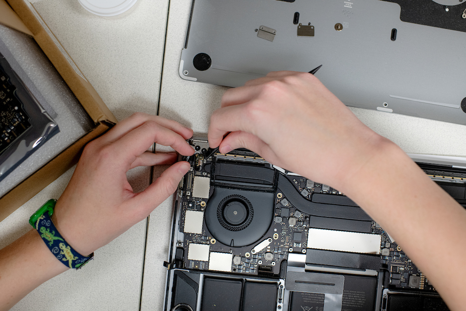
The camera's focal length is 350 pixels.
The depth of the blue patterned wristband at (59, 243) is 29.6 centimetres.
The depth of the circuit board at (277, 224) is 34.5 centimetres.
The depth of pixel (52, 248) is 29.9 centimetres.
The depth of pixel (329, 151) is 24.6 centimetres.
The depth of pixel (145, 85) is 36.7 centimetres.
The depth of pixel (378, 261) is 34.3 centimetres.
